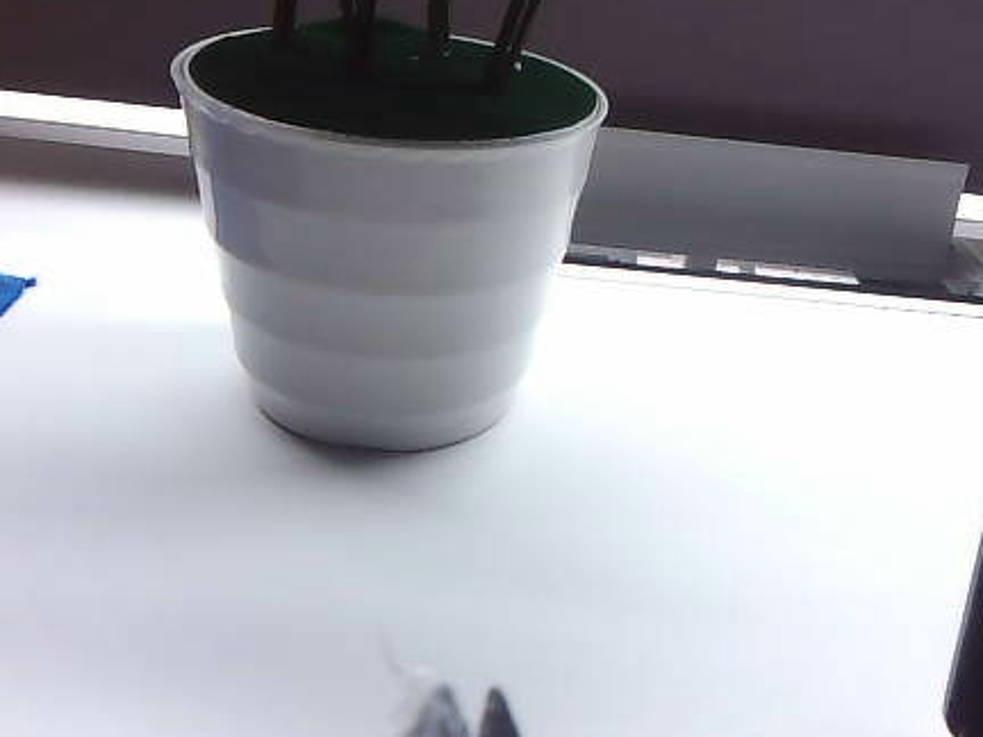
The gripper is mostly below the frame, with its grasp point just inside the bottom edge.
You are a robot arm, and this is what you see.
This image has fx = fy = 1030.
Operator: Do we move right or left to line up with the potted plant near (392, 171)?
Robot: left
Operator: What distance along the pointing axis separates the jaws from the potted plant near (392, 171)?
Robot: around 24.9 cm
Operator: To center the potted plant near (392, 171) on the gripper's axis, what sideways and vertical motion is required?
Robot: left: 4.9 cm, down: 4.1 cm
